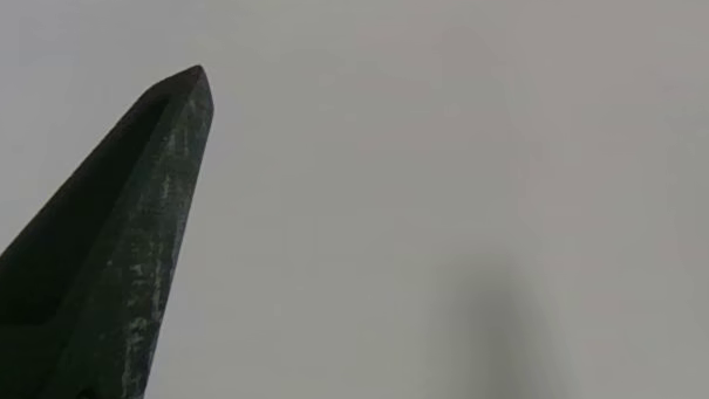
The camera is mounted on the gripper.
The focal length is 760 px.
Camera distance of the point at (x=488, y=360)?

About 0.189 metres.

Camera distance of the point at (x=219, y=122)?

About 0.250 metres.

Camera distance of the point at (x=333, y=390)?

About 0.189 metres.

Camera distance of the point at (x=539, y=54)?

About 0.258 metres.

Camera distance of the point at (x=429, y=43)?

About 0.267 metres.

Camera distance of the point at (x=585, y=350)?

About 0.188 metres.

